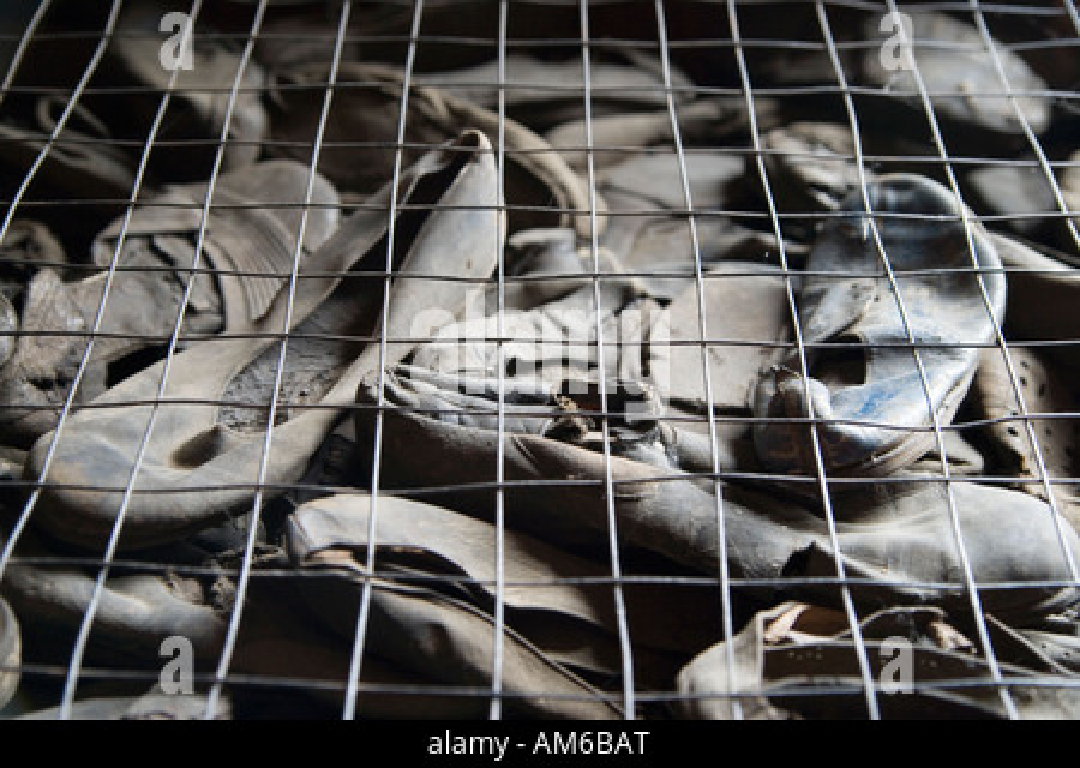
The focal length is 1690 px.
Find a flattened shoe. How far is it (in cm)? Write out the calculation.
Location: (248, 368)
Opposite edges: (56, 536), (493, 190)
Size in pixels = sqrt((493 - 56)**2 + (536 - 190)**2) = 557 px
True size ~ 23.0 cm
Distance from the camera = focal length * true size / size in pixels = 1690 * 23.0 / 557 = 69.8 cm
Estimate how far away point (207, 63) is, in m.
0.881
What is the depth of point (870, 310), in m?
0.725
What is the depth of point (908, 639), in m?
0.605
